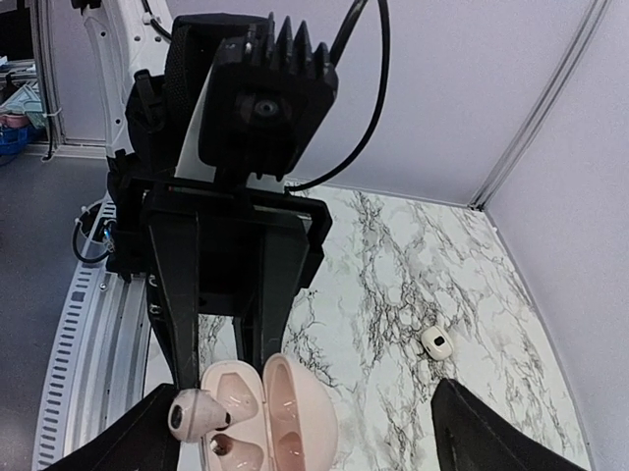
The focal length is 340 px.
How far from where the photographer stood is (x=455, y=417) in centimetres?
7.8

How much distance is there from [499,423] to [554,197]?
0.737m

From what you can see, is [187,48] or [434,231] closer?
[187,48]

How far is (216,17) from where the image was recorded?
16.8cm

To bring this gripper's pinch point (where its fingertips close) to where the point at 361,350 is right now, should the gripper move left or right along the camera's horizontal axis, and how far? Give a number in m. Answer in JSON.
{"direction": "right", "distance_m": 0.074}

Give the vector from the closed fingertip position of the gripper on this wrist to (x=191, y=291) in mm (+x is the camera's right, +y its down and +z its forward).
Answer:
(-41, -31, 20)

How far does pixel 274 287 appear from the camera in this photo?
12.7cm

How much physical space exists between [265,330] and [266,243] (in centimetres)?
3.5

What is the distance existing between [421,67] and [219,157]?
59.3 cm

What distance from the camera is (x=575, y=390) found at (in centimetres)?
46.3

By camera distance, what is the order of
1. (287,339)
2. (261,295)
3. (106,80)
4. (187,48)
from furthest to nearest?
(287,339) > (106,80) > (187,48) > (261,295)

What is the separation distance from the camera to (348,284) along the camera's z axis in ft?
1.694

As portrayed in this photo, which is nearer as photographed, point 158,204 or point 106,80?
point 158,204

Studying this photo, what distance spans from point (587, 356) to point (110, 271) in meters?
0.830

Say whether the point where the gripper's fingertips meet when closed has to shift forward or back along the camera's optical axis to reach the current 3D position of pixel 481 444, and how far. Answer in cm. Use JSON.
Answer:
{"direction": "back", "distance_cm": 3.0}

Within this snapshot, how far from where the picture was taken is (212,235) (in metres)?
0.139

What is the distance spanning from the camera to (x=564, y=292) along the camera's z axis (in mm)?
546

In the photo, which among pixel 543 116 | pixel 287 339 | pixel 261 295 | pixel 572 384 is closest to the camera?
pixel 261 295

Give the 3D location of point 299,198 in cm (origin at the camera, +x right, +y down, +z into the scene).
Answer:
(-0.3, -1.7, 16.5)

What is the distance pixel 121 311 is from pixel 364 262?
0.379 metres

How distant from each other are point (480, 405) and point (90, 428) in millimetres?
388

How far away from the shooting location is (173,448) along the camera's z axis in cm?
8.3

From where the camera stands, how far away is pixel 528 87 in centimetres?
60.6

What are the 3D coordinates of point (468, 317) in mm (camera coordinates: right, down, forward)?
(281, 146, 530)

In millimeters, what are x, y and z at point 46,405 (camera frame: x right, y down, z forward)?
(-299, 198, 274)

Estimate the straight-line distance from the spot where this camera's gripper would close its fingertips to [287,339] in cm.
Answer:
34.6

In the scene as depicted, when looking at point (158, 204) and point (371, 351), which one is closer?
point (158, 204)
